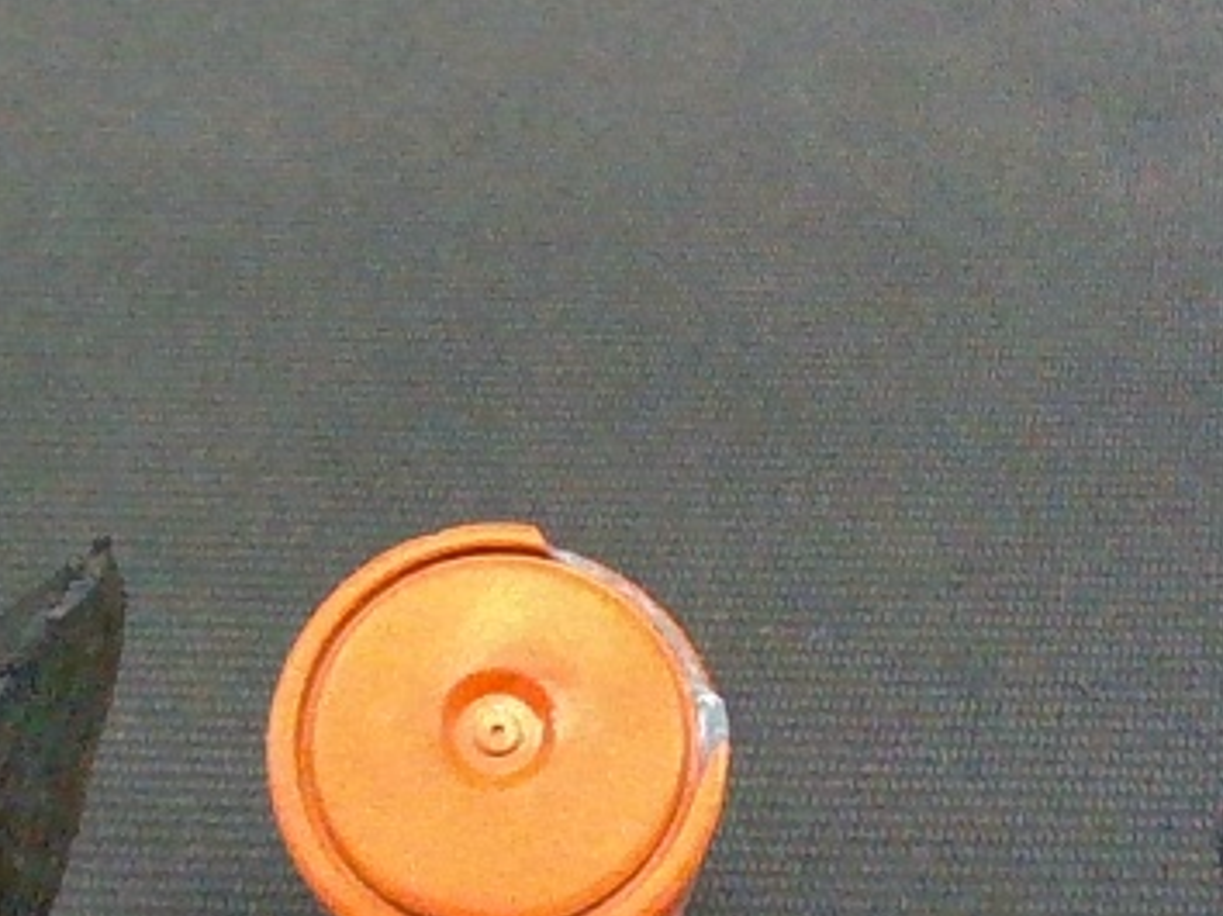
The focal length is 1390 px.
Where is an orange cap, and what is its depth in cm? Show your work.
Pixel: (495, 720)
Endpoints: (324, 904), (702, 674)
Span in pixels = √((702 - 324)² + (904 - 674)²) = 442 px
True span ≈ 4.2 cm
Depth = focal length × true span / span in pixels = 1390 × 4.2 / 442 = 13.2 cm
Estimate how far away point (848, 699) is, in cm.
22.2
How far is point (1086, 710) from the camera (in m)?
0.221
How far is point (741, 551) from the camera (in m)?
0.239
